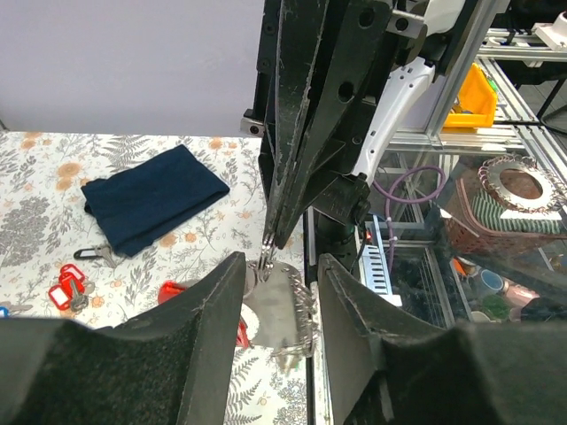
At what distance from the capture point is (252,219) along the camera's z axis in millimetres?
634

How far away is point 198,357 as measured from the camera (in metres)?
0.074

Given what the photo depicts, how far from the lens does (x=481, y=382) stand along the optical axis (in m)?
0.033

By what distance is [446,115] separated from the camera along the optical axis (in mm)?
764

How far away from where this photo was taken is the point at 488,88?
2.621 feet

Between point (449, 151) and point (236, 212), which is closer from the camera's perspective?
point (236, 212)

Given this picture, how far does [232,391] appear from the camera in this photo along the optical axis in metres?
0.451

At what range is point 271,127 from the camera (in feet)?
0.658

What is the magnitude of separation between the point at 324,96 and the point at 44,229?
630 millimetres

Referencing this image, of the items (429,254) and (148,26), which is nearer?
(429,254)

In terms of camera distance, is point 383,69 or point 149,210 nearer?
point 383,69

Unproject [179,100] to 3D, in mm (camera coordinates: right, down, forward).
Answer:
(-235, -258, 759)

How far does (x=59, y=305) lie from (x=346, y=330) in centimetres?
56.9

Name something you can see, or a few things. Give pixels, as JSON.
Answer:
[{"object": "silvery key", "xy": [275, 305]}]

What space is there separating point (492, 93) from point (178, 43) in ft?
2.289

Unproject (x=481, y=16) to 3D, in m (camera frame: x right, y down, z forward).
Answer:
(0.345, -0.354, 0.600)

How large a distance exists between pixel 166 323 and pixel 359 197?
0.432 meters

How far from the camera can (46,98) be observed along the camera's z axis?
0.763 metres
